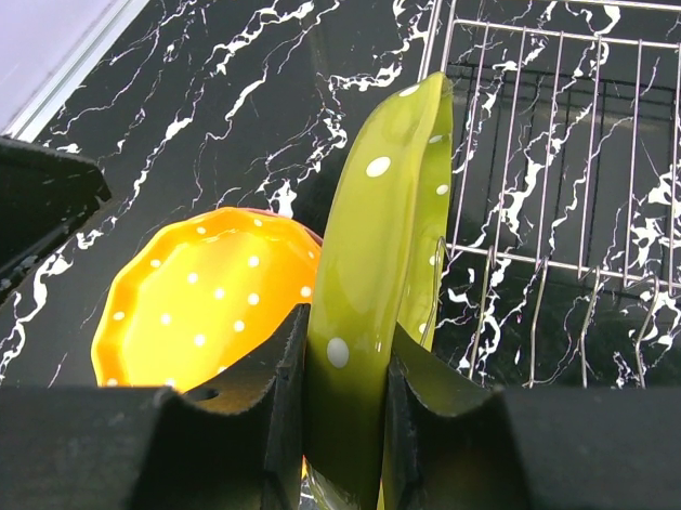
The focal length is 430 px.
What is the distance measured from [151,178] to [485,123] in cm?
29.2

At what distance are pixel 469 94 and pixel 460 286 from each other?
166mm

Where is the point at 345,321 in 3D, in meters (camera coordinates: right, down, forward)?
(0.001, 0.015, 0.099)

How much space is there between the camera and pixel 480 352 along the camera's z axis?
1.033 ft

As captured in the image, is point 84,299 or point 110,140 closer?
point 84,299

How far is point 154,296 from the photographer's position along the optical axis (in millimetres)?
316

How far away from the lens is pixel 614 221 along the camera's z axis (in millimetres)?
327

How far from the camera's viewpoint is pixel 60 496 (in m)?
0.029

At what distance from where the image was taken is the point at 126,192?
372 mm

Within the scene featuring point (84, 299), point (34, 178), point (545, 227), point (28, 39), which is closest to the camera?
point (34, 178)

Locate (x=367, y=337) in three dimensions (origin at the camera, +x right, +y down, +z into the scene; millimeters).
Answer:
(6, 19, 97)

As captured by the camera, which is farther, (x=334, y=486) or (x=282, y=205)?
(x=282, y=205)

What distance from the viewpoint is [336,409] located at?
100 millimetres

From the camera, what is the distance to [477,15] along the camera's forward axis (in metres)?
0.379

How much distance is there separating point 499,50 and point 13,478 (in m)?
0.424

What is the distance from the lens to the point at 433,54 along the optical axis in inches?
14.71

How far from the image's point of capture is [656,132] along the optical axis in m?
0.339

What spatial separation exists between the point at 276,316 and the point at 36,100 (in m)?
0.354

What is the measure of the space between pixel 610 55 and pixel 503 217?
0.570 feet

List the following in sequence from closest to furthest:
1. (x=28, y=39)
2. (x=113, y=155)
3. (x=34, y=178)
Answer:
(x=34, y=178), (x=113, y=155), (x=28, y=39)

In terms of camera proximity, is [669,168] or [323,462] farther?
[669,168]

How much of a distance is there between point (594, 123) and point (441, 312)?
20.3 cm

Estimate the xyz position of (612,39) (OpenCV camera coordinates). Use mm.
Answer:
(233, -185, 359)
